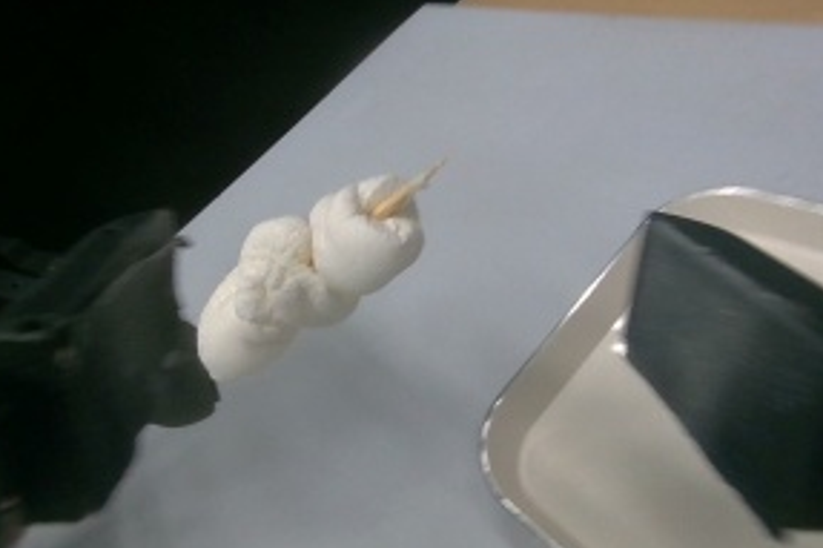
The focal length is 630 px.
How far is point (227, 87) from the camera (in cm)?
108.9
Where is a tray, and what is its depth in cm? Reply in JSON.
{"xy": [600, 474], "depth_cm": 21.2}
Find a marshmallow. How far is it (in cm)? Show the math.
Position in the image: (365, 248)
Endpoints: (314, 258), (418, 216)
Span in the image = sqrt((418 - 314)^2 + (258 - 216)^2) = 112 px
Physical span ≈ 2.1 cm
Distance = focal length * physical span / span in the image = 630 * 2.1 / 112 = 11.8 cm
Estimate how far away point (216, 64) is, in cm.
106.9
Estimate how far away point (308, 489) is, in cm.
27.3
